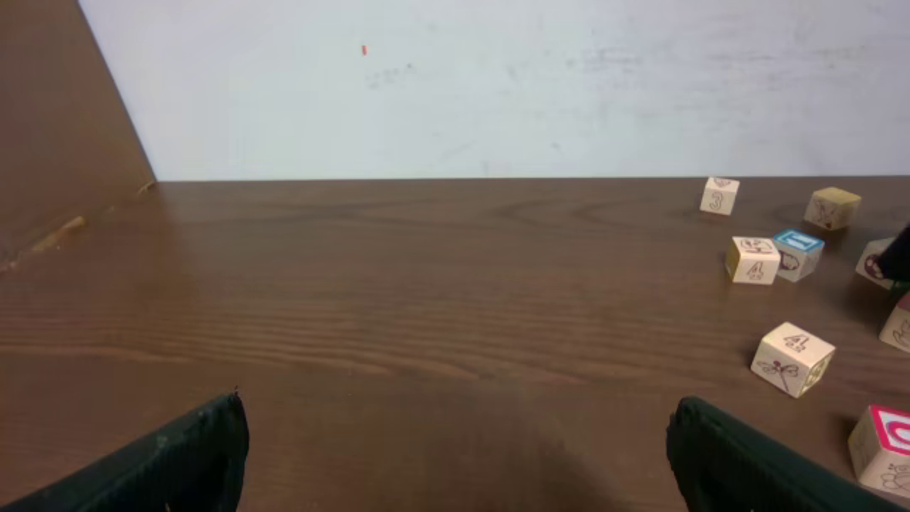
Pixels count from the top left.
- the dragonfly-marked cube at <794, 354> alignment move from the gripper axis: right: 20.7 cm and down: 10.5 cm
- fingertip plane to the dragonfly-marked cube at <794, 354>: 15.6 cm
